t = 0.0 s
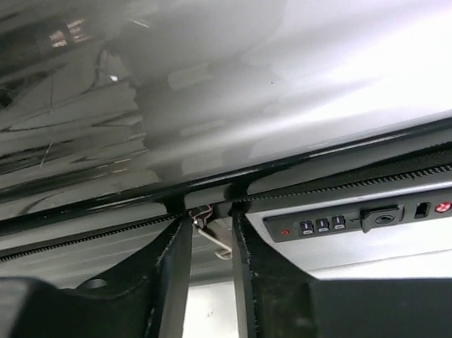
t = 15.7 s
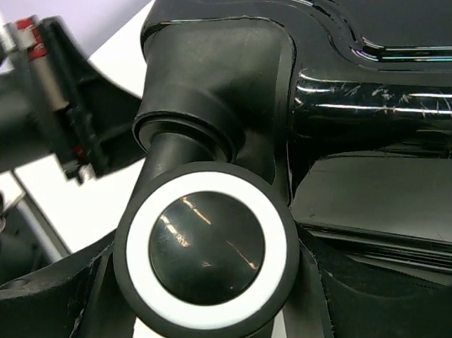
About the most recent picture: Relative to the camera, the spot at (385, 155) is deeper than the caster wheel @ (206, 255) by 2.6cm.
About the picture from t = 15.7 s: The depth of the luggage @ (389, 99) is 11.6cm.
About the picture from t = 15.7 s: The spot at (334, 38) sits 13.1cm from the camera.
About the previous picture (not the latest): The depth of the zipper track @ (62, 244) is 15.5cm.
